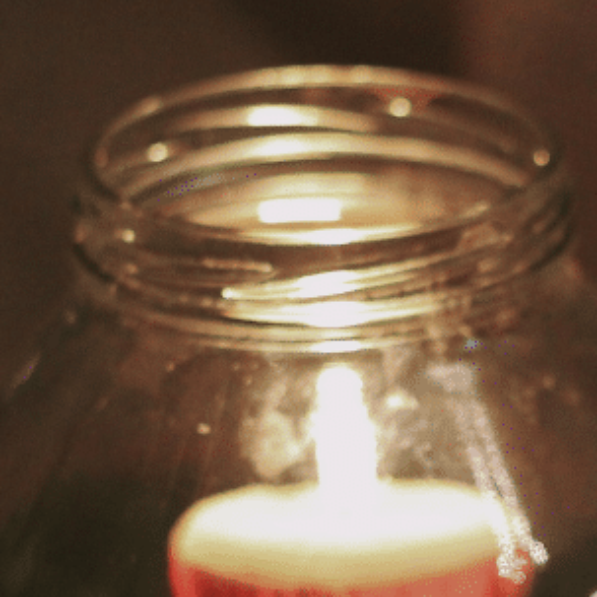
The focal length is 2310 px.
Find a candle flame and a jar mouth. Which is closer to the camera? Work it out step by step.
Candle flame: at (343, 436), depth: about 44.8 cm
Jar mouth: at (320, 199), depth: about 51.3 cm
Comparison: 44.8 < 51.3
Closer to the camera: candle flame
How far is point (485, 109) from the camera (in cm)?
49.8
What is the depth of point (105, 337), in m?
0.47
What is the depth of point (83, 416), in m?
0.47
